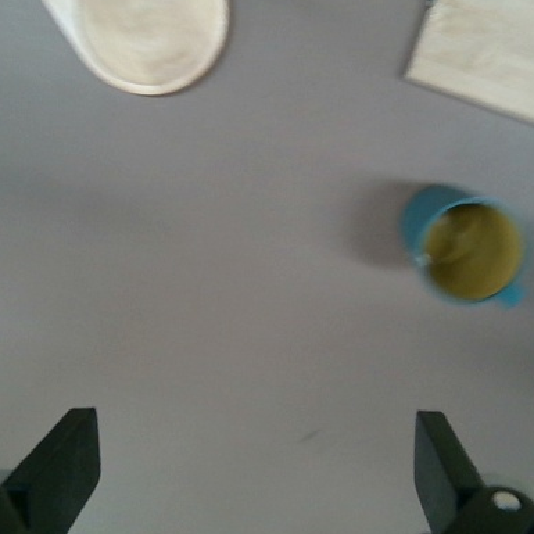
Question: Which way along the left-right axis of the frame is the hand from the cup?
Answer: left

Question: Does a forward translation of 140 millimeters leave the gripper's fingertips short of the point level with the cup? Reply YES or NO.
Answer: YES

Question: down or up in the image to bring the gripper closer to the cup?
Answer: up

